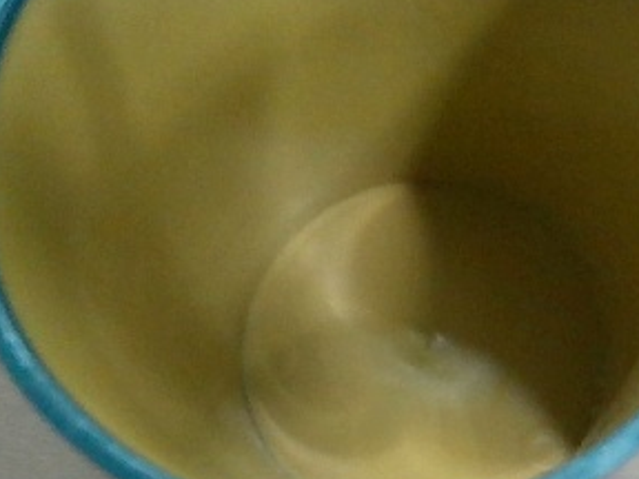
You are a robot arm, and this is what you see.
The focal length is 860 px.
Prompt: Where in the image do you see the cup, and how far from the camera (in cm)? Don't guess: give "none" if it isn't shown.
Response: (371, 156), 16 cm

